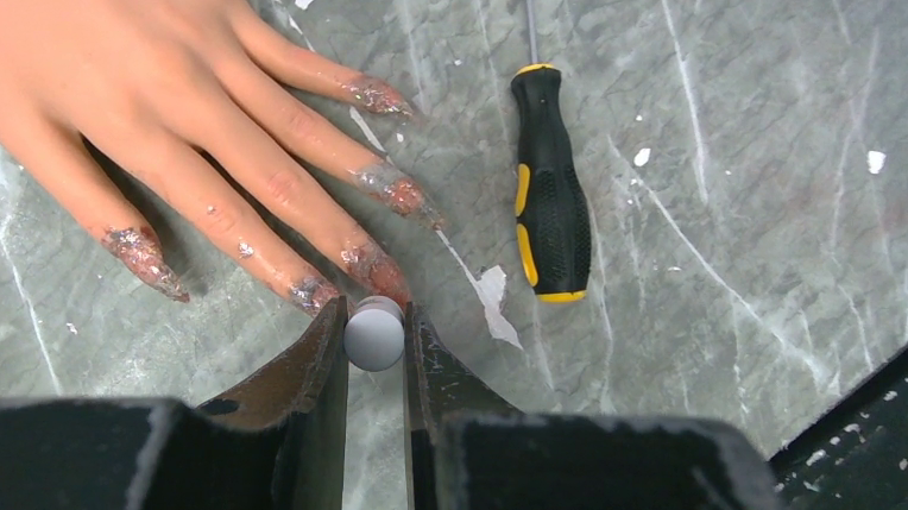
The side of the image the round grey brush cap near [373, 332] must move toward to reach the screwdriver near [553, 214] is the right.
Along the image's vertical axis, the round grey brush cap near [373, 332] is displaced from the screwdriver near [553, 214] in this direction: down.
